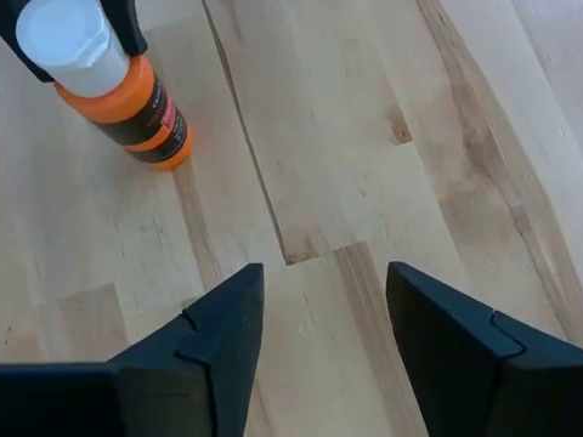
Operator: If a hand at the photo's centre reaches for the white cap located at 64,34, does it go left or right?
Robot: left
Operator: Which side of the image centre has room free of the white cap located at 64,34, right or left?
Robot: right
